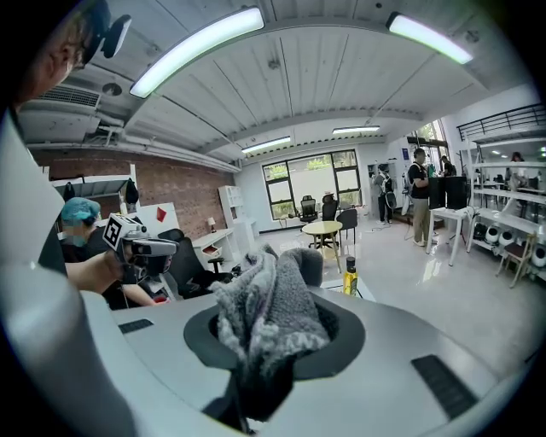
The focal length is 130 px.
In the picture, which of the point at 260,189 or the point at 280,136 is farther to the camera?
the point at 260,189

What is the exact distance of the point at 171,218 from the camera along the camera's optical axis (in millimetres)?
1560

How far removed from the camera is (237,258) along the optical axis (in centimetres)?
315.2

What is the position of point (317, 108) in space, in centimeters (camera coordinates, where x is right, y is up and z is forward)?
(89.1, 233.6, 215.0)

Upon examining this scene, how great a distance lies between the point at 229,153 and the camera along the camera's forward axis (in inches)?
146.20

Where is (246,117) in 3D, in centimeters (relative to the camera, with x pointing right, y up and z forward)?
(-58.3, 205.1, 215.5)

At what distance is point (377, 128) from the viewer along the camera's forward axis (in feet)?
7.457

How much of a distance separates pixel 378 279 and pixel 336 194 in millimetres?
3811

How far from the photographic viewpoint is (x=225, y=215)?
3.851 meters

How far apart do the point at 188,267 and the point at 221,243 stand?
152.8cm

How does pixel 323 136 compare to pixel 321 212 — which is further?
pixel 321 212

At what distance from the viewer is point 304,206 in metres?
4.475

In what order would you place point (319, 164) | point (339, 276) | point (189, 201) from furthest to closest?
point (319, 164), point (189, 201), point (339, 276)

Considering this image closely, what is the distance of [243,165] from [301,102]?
322.8cm

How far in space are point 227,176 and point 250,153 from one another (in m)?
1.184

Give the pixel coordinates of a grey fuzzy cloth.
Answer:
(269, 307)

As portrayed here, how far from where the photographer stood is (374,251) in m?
2.151

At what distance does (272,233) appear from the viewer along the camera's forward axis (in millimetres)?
4809
